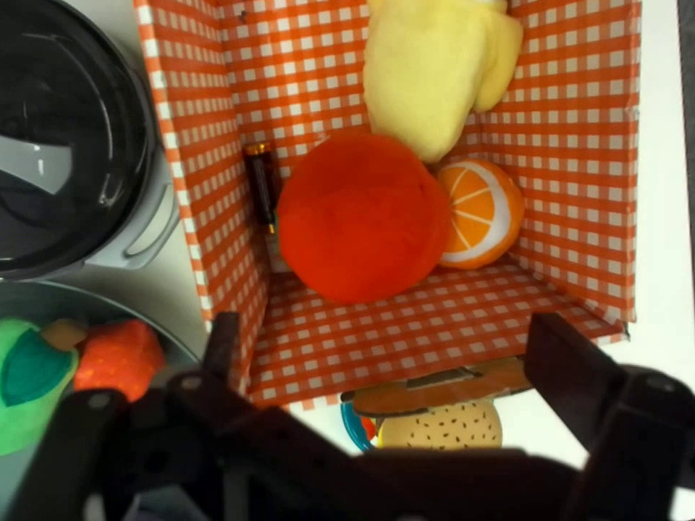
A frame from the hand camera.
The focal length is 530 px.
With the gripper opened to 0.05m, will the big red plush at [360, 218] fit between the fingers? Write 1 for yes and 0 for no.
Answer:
0
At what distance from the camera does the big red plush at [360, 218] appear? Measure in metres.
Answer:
0.227
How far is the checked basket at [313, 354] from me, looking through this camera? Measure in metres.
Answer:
0.252
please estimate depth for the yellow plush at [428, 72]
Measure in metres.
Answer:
0.236
